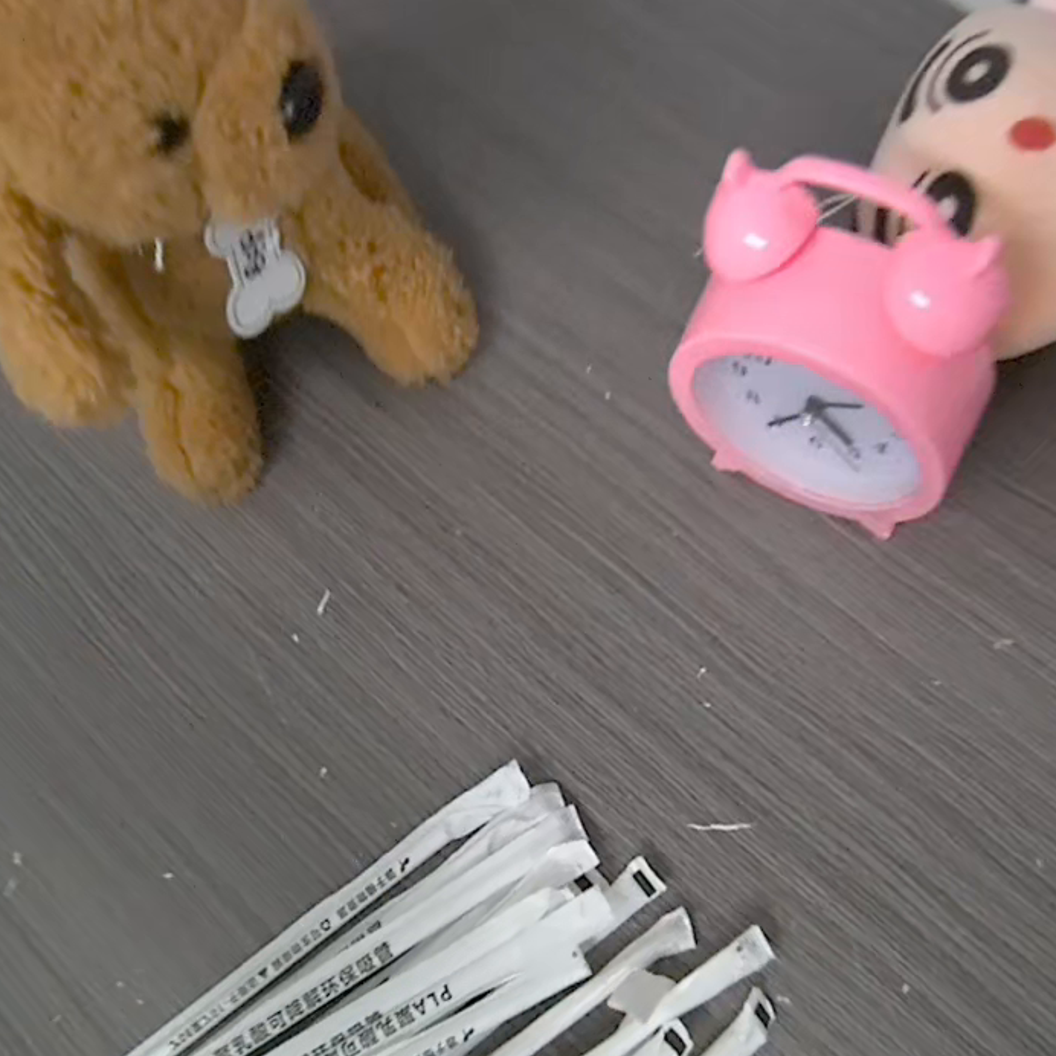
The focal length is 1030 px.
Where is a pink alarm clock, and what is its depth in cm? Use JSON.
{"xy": [829, 368], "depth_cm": 31.0}
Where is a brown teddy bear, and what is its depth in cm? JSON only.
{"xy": [179, 189], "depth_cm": 30.9}
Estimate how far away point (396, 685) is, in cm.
41.4
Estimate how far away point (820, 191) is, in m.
0.319
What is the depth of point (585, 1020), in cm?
37.0
